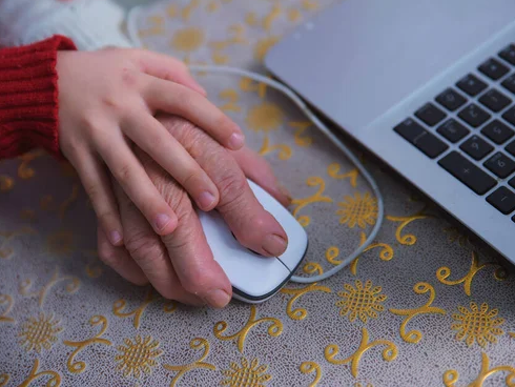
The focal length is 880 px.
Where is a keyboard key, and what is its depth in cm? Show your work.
Location: (467, 172)
Endpoints: (444, 157), (490, 188)
Size in the image = sqrt((490 - 444)^2 + (188 - 157)^2) = 55 px
Actual size: about 3.6 cm
Depth = focal length * actual size / size in the image = 880 * 3.6 / 55 = 57.6 cm
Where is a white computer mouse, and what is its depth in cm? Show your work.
Location: (248, 262)
Endpoints: (215, 211), (285, 283)
Size in the image = sqrt((285 - 215)^2 + (283 - 211)^2) = 100 px
Actual size: about 6.5 cm
Depth = focal length * actual size / size in the image = 880 * 6.5 / 100 = 57.2 cm
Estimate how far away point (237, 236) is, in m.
0.58
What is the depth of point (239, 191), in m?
0.59
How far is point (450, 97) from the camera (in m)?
0.61
